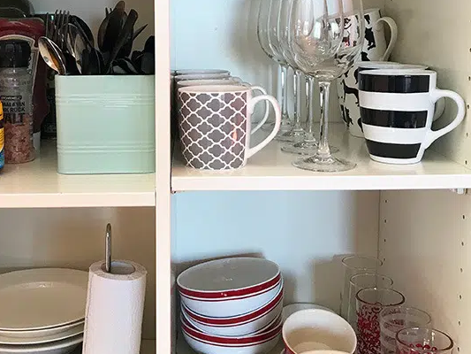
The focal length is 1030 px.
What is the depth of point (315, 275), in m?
1.417
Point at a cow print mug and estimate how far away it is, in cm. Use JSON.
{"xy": [367, 55], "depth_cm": 131.2}
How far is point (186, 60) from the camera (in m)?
1.387
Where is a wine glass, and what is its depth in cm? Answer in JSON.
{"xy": [326, 46], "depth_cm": 113.2}
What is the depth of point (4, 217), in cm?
140.3
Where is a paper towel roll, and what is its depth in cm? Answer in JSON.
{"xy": [110, 351], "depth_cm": 116.3}
